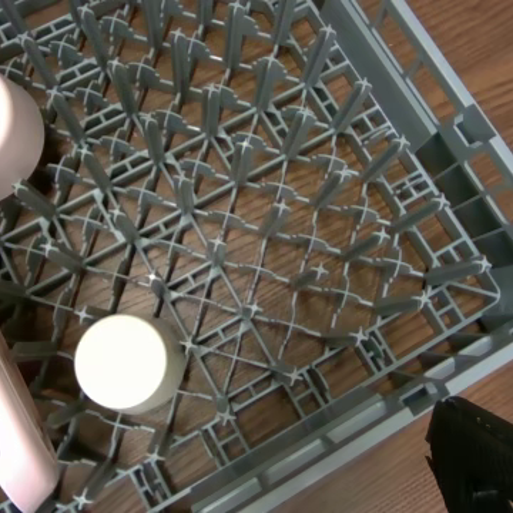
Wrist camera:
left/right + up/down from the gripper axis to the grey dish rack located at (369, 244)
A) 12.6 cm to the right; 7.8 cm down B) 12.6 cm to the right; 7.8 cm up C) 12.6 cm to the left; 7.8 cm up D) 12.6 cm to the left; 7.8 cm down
A) 12.6 cm to the right; 7.8 cm down
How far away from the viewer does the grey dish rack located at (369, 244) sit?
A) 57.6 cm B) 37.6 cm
B) 37.6 cm
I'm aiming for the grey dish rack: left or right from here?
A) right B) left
A) right
